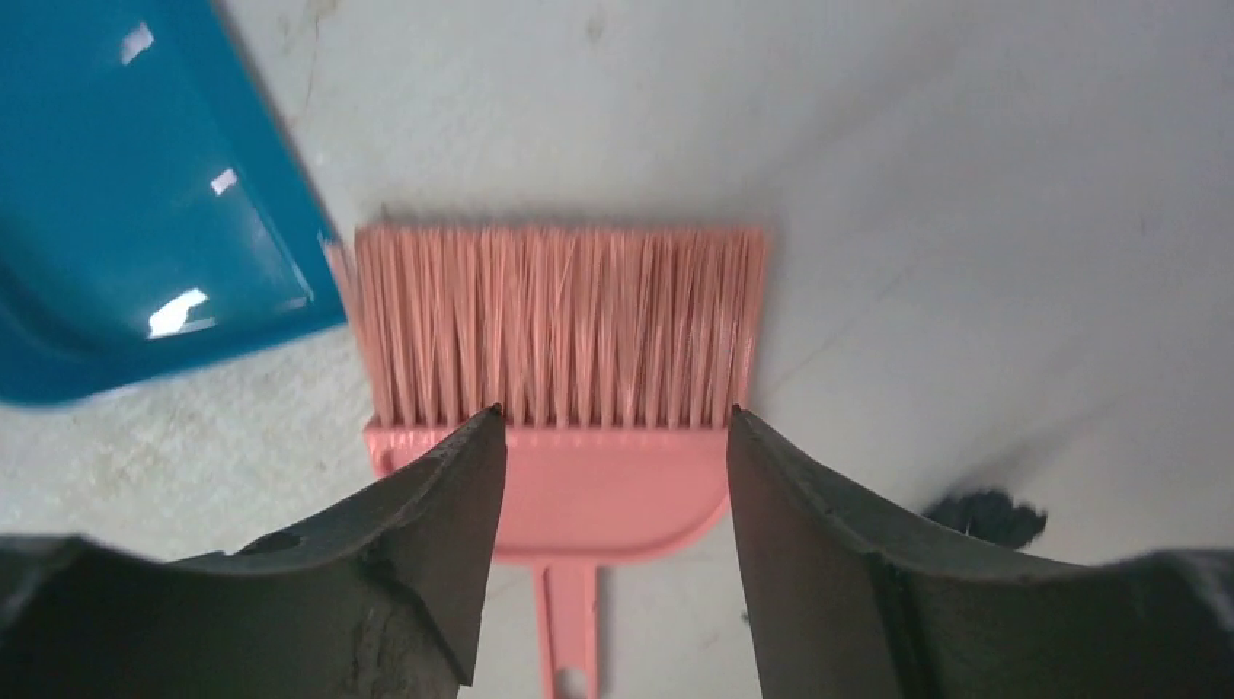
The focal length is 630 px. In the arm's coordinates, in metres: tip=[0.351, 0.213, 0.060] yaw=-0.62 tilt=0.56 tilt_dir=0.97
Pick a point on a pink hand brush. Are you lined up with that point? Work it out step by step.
Pink hand brush: pixel (579, 326)
Going straight down, the gripper lands at: (618, 358)
Gap right in the image: about -0.012 m
Gap up in the image: about 0.010 m
Image right, in the arm's axes = (cos(yaw), sin(yaw)) = (cos(-0.62), sin(-0.62)) = (0.814, -0.581)
Image up, in the arm's axes = (-sin(yaw), cos(yaw)) = (0.581, 0.814)
Move = gap right * image right + gap up * image up = -0.012 * (0.814, -0.581) + 0.010 * (0.581, 0.814) = (-0.004, 0.015) m
Goal = tip + move = (0.351, 0.213) + (-0.004, 0.015) = (0.347, 0.228) m
Length of the move = sqrt((-0.004)^2 + 0.015^2) = 0.016 m
Lined up (within 0.02 m)? 0.016 < 0.02, so yes
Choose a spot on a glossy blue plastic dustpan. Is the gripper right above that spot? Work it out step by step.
Glossy blue plastic dustpan: pixel (165, 275)
Going straight down, the gripper lands at: (618, 358)
Gap right in the image: about -0.136 m
Gap up in the image: about 0.025 m
Image right, in the arm's axes = (cos(yaw), sin(yaw)) = (cos(-0.62), sin(-0.62)) = (0.814, -0.581)
Image up, in the arm's axes = (-sin(yaw), cos(yaw)) = (0.581, 0.814)
Move = gap right * image right + gap up * image up = -0.136 * (0.814, -0.581) + 0.025 * (0.581, 0.814) = (-0.096, 0.099) m
Goal = tip + move = (0.351, 0.213) + (-0.096, 0.099) = (0.255, 0.312) m
Length of the move = sqrt((-0.096)^2 + 0.099^2) = 0.138 m
Lined up (within 0.02 m)? 0.138 >= 0.02, so no
